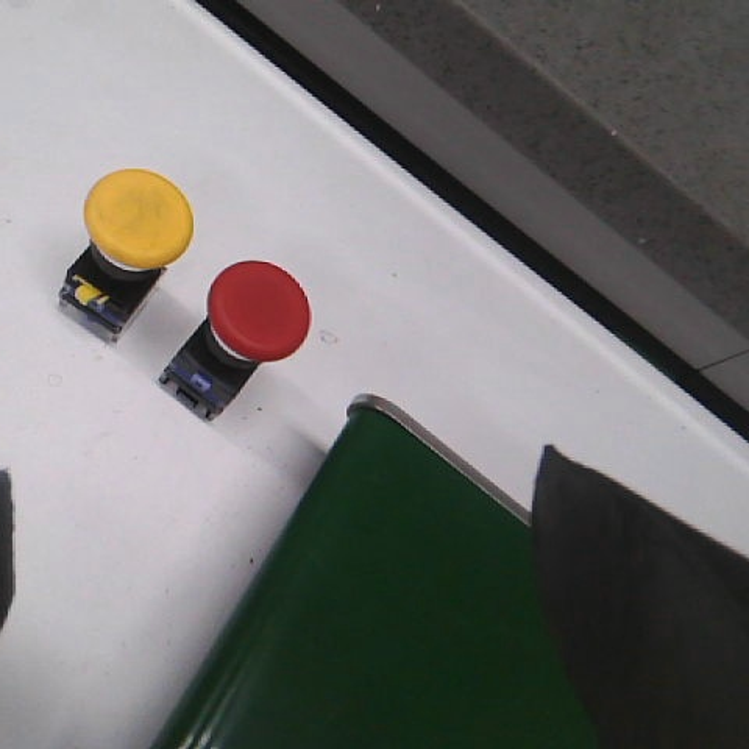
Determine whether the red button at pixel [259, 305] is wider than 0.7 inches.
yes
